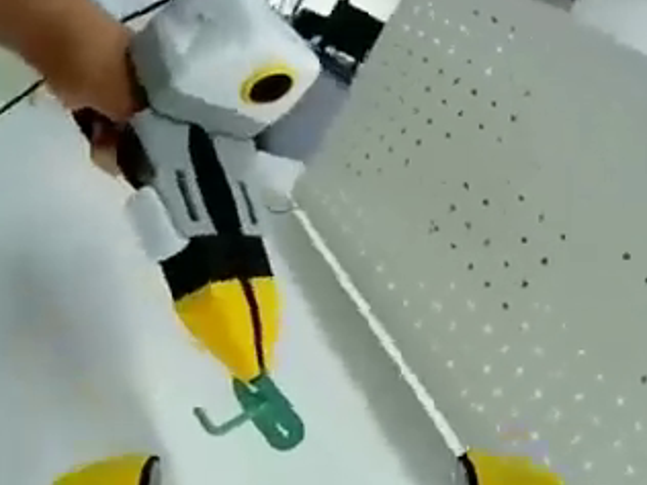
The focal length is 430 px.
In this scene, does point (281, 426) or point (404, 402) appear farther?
point (404, 402)

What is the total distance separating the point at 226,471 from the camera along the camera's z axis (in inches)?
9.40

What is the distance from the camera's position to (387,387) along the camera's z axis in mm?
386

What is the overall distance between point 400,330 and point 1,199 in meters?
0.406

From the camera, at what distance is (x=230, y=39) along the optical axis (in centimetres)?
16.9

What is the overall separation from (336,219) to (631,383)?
36.3 cm

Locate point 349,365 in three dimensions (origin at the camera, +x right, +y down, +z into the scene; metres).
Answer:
(0.024, 0.112, 0.386)

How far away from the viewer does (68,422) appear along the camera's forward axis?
8.09 inches

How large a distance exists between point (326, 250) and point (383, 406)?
21.7 centimetres

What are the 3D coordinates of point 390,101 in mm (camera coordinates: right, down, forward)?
(75, -159, 465)

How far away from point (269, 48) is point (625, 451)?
358 millimetres

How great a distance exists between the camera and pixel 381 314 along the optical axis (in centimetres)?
44.8

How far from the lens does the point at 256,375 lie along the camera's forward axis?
188mm

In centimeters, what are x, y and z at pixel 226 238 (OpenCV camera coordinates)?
(-4.5, -0.2, 19.7)

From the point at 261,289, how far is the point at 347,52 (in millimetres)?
2859

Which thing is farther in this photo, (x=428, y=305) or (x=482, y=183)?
(x=428, y=305)

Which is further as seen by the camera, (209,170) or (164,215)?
(209,170)

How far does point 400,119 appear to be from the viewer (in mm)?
453

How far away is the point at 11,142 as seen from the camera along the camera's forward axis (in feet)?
1.237

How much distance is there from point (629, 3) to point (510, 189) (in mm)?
2710

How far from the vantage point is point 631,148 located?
267mm

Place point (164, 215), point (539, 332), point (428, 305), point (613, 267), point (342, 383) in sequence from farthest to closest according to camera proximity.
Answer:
1. point (428, 305)
2. point (342, 383)
3. point (539, 332)
4. point (613, 267)
5. point (164, 215)

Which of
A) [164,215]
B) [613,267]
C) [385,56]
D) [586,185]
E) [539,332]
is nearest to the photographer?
[164,215]
